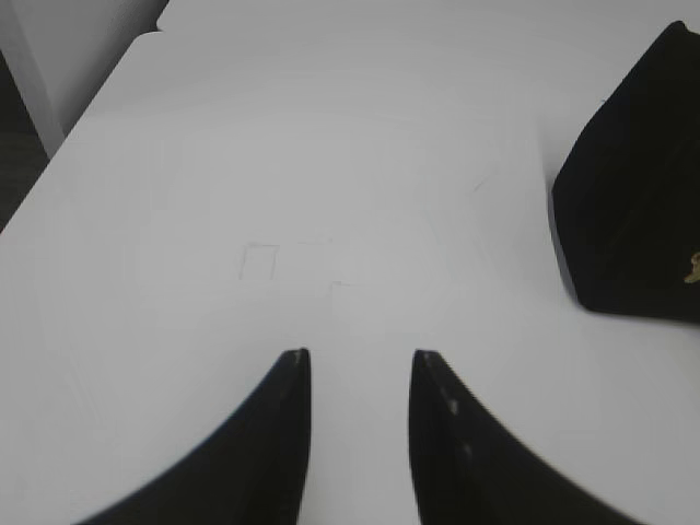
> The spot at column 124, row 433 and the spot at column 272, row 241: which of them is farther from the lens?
spot at column 272, row 241
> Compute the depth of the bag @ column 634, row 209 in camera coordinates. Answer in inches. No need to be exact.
14
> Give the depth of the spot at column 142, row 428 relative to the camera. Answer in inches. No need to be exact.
13
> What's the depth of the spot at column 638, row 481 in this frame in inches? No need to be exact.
12
